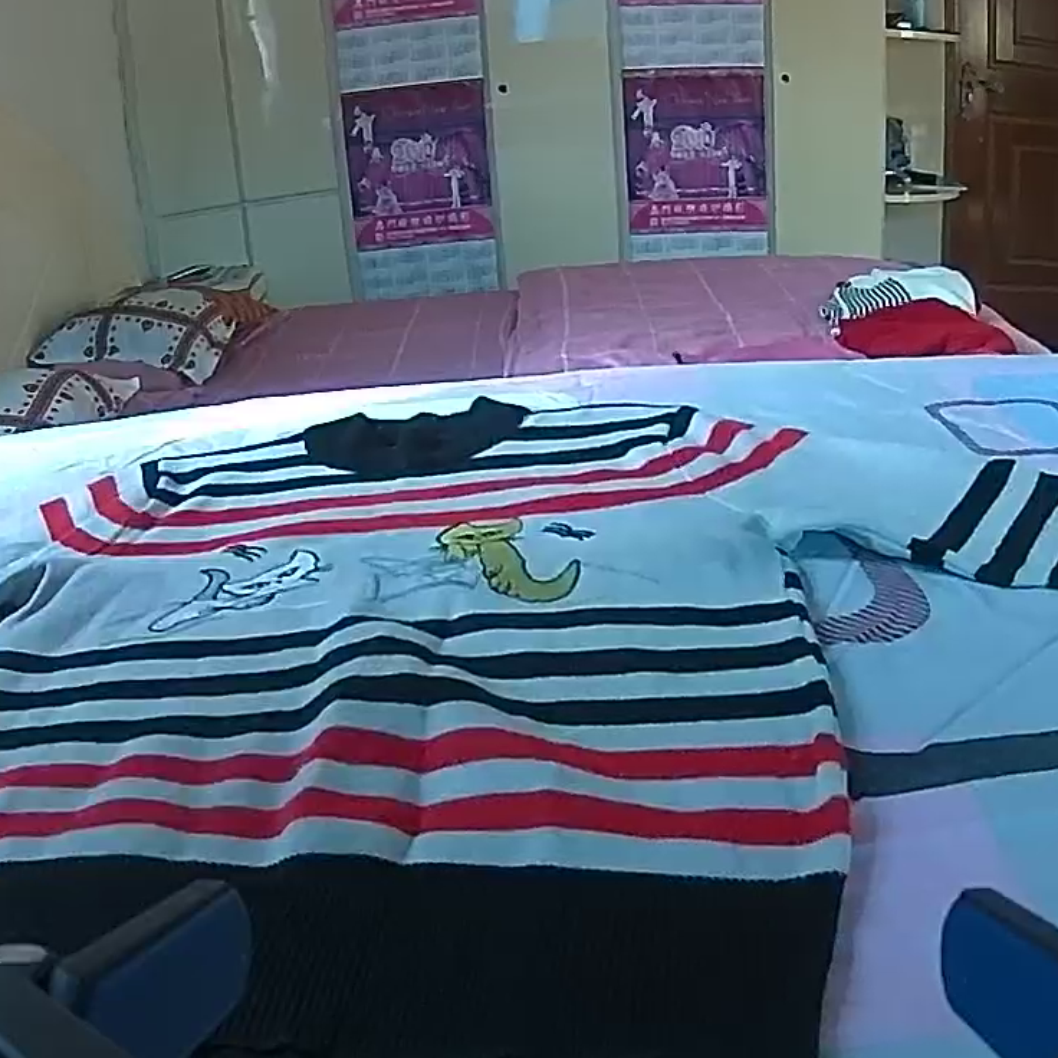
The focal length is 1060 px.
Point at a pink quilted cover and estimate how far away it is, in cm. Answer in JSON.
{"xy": [696, 305], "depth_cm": 197.1}
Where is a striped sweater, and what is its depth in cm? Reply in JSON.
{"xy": [480, 687], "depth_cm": 46.9}
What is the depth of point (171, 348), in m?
1.90
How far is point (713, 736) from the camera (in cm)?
44.1
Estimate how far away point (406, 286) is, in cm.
287.0
